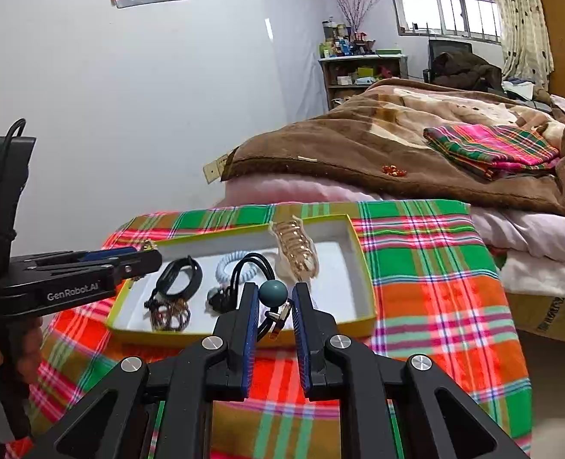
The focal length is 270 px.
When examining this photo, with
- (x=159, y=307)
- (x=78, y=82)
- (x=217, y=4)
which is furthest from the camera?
(x=217, y=4)

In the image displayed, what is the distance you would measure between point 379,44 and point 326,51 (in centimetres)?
55.5

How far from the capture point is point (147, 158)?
97.8 centimetres

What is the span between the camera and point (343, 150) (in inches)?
21.54

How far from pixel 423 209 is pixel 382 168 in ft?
0.697

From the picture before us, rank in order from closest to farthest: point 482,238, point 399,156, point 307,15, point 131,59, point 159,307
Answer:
point 159,307 < point 482,238 < point 399,156 < point 131,59 < point 307,15

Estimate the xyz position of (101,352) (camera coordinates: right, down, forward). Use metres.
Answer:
(-0.213, 0.148, 0.236)

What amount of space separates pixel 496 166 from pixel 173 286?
64.0 centimetres

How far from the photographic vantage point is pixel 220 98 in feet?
4.024

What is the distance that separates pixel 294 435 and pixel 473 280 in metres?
0.231

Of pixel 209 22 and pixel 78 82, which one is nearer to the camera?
pixel 78 82

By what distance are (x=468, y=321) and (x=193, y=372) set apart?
244mm

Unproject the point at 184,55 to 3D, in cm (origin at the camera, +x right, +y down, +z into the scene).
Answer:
(-44.6, -80.9, 97.6)

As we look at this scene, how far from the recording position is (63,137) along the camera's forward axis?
2.133 feet

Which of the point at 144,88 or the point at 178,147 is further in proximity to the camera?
the point at 178,147

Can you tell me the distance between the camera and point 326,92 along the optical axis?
7.032ft

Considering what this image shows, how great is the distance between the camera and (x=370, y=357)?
0.068 m

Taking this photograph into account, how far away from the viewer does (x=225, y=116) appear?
4.213 feet

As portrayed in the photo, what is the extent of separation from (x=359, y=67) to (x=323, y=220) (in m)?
2.277

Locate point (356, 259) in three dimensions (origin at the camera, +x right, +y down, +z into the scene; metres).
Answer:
(0.081, 0.033, 0.281)

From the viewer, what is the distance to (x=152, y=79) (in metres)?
0.890

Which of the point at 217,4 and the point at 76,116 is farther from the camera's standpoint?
the point at 217,4

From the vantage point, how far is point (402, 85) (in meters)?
1.374
